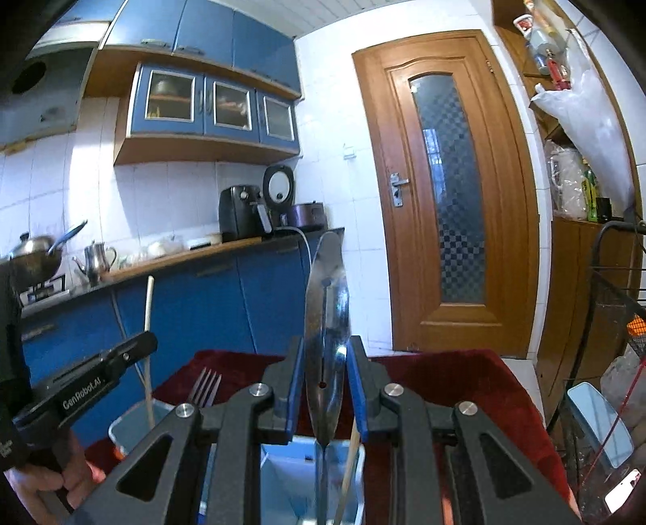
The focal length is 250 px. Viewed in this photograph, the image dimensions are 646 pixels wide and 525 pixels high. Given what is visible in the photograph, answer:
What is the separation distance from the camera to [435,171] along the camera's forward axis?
108.6cm

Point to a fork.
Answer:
[204, 387]

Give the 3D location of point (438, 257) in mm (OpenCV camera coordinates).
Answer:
(603, -118, 1201)

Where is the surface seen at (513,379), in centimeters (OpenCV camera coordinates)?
(26.1, 13.6, 24.7)

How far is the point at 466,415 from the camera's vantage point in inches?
2.45

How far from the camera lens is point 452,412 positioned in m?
0.068

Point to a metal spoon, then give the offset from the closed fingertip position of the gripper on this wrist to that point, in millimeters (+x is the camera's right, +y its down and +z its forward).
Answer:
(326, 322), offset (0, -15, -6)

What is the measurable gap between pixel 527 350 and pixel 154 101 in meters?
2.217

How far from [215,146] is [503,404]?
1386 mm

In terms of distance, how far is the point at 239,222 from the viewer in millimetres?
1094

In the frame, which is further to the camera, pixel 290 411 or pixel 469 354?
pixel 469 354

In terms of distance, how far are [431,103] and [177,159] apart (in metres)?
1.375

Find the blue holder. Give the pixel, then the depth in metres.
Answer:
(282,479), 0.135 metres

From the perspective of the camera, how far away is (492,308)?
1101 millimetres

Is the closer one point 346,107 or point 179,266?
point 179,266

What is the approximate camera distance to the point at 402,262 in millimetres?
1308

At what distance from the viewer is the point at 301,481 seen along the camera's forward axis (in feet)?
0.425

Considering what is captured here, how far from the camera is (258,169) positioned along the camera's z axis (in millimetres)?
1545

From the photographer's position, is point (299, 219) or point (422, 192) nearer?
point (422, 192)

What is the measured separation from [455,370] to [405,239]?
1.047m
